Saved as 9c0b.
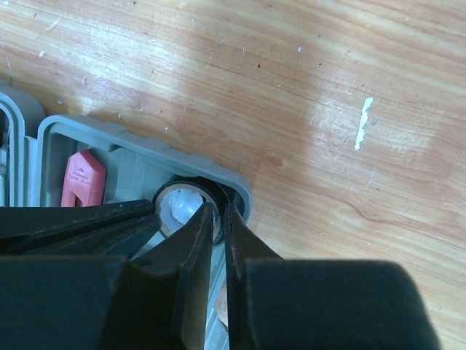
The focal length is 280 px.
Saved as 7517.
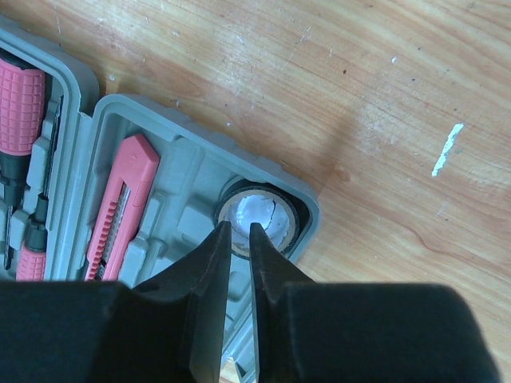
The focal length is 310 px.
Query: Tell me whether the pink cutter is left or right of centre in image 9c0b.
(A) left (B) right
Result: (A) left
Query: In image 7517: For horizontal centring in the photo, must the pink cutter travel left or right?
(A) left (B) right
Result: (B) right
